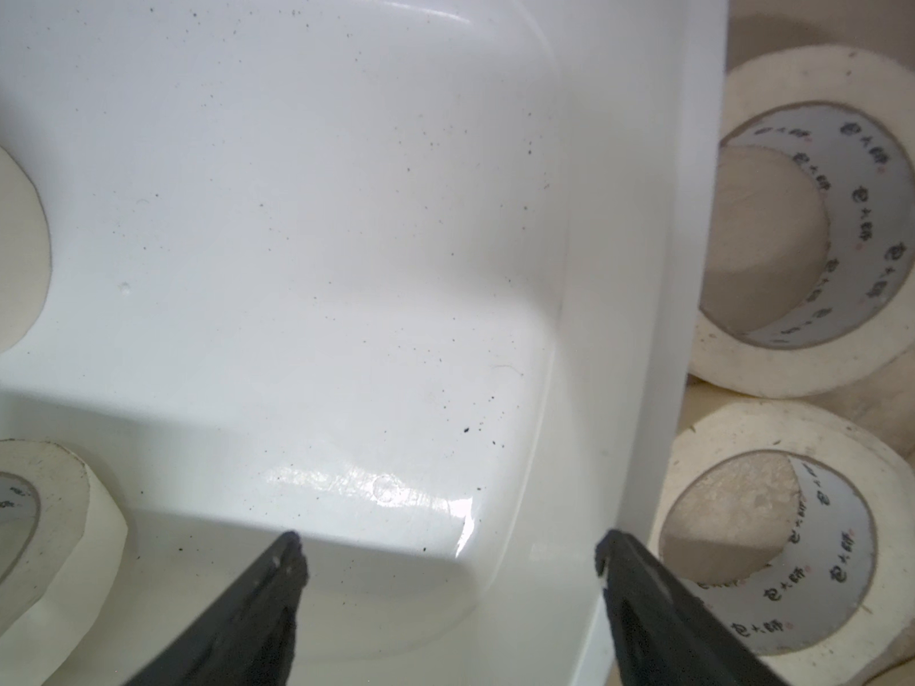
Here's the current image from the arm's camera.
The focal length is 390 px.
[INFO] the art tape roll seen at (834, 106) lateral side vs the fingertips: right
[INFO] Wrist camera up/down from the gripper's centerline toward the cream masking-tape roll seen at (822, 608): down
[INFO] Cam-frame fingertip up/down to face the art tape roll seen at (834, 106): up
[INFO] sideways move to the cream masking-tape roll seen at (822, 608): right: 6.0 inches
